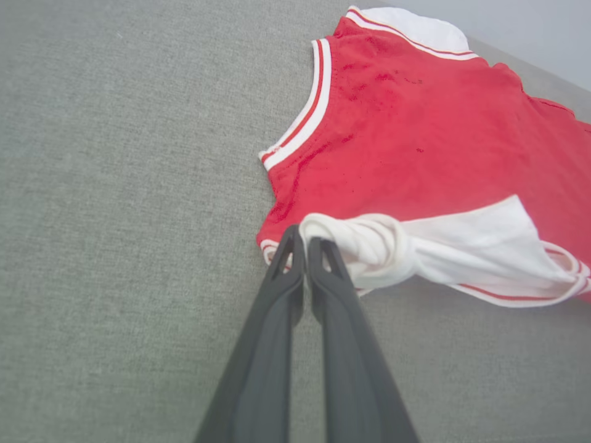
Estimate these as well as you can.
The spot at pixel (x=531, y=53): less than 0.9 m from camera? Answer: yes
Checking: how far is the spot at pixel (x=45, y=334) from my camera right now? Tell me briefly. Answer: I'd estimate 0.147 m.
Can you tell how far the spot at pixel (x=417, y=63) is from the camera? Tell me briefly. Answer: 0.289 m from the camera.
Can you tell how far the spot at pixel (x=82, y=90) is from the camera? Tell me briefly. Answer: Roughly 0.199 m.
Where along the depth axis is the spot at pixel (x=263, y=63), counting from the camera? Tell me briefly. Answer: Around 0.246 m.
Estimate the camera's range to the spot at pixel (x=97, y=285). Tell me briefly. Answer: 0.158 m, roughly.
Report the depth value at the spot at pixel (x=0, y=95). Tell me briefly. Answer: The camera is 0.187 m from the spot at pixel (x=0, y=95).
